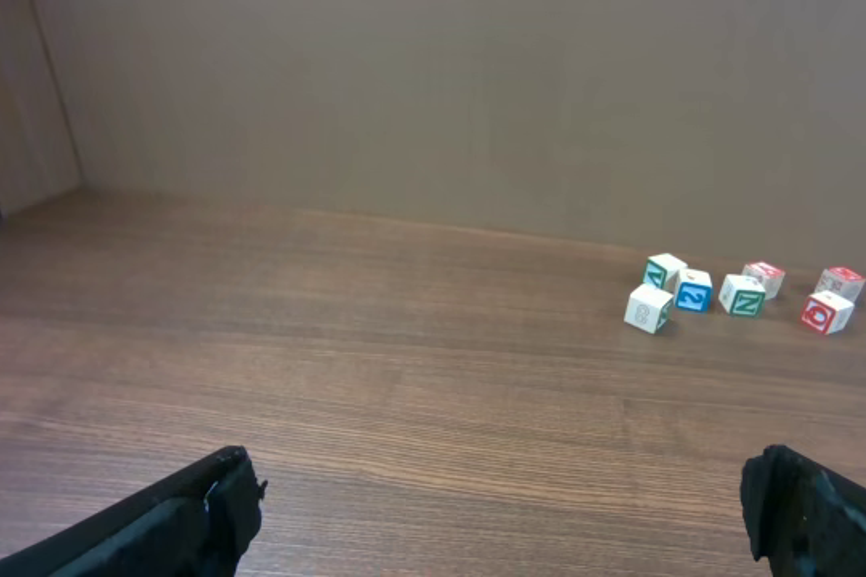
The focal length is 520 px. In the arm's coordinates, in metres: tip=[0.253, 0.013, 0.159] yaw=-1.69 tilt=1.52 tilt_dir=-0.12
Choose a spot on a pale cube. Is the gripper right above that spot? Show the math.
Pale cube: pixel (648, 305)
Going straight down, the gripper lands: below the image
Offset right in the image ~ 0.138 m
Offset up in the image ~ 0.327 m
Image right, in the arm's axes = (cos(yaw), sin(yaw)) = (cos(-1.69), sin(-1.69)) = (-0.119, -0.993)
Image up, in the arm's axes = (-sin(yaw), cos(yaw)) = (0.993, -0.119)
Move = offset right * image right + offset up * image up = 0.138 * (-0.119, -0.993) + 0.327 * (0.993, -0.119) = (0.308, -0.176) m
Goal = tip + move = (0.253, 0.013) + (0.308, -0.176) = (0.561, -0.163) m
Distance to move = sqrt(0.308**2 + (-0.176)**2) = 0.355 m
Lined up (within 0.02 m)? 0.355 >= 0.02, so no
